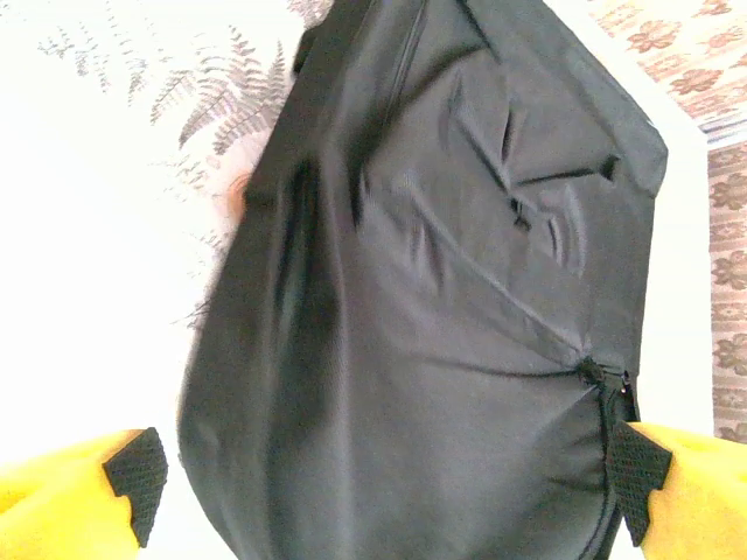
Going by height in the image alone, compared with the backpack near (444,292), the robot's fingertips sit lower.
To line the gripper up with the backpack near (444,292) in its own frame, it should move 4.6 cm to the right and 8.0 cm down.
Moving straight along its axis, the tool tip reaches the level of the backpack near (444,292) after 22.4 cm.
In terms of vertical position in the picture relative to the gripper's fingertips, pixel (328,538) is further down.
